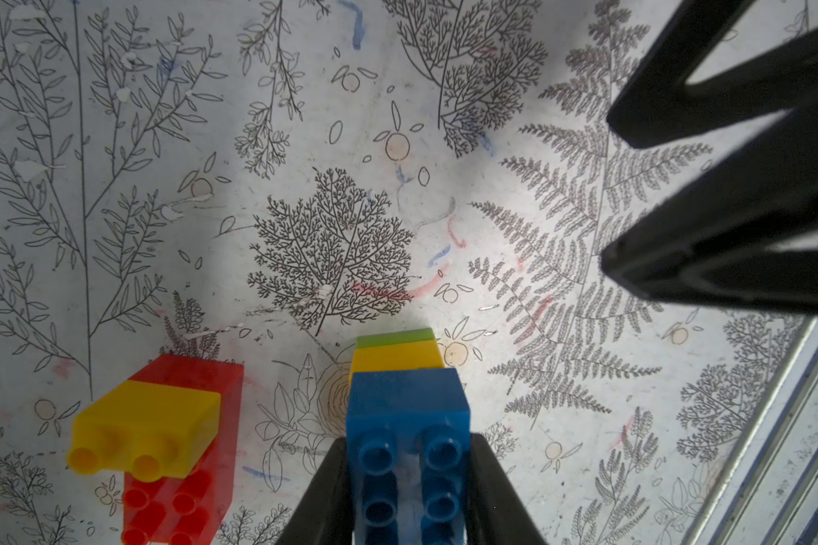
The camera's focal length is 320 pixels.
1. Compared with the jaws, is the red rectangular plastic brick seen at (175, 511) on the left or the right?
Left
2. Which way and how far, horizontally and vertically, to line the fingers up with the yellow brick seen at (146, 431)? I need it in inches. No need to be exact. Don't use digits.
Three inches to the left and zero inches up
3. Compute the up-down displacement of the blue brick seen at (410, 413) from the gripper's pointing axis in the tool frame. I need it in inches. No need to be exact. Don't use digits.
One inch up
